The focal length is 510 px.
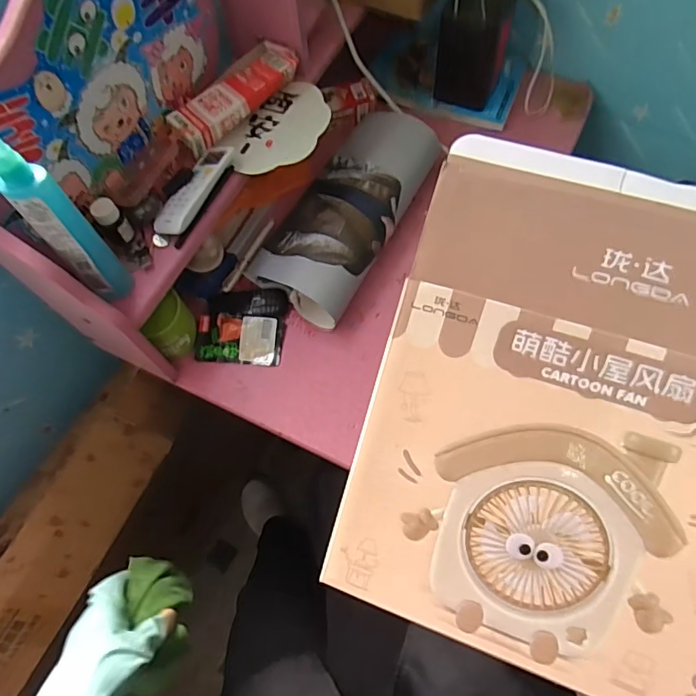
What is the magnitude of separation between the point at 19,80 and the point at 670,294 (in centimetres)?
52.1

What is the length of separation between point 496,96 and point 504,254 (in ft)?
2.400

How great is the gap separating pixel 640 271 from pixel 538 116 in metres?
0.739

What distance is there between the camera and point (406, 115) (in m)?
0.751

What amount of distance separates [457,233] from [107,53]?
468mm

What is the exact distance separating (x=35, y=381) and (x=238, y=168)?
41.7cm

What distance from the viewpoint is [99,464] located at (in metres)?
0.685

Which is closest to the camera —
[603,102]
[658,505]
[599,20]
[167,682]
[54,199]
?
[658,505]

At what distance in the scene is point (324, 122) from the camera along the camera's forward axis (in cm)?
64.2

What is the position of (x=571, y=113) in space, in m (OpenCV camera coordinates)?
(0.378, -0.397, 0.857)

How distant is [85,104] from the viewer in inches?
20.01

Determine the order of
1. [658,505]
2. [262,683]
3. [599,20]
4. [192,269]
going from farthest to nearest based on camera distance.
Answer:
1. [599,20]
2. [192,269]
3. [262,683]
4. [658,505]

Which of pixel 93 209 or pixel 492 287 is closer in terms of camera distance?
pixel 492 287

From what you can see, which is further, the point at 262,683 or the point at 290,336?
the point at 290,336

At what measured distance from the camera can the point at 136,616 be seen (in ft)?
1.557

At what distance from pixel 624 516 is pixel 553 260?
122 mm

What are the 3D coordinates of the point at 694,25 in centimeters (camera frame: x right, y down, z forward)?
(49.7, -46.2, 72.6)

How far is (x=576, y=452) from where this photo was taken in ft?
0.775

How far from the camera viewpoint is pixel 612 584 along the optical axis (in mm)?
237

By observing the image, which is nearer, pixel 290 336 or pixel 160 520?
pixel 290 336

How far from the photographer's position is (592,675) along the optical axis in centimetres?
24.2

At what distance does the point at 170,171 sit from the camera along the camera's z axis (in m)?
0.623

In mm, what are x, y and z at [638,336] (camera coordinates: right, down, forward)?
(128, -5, 224)
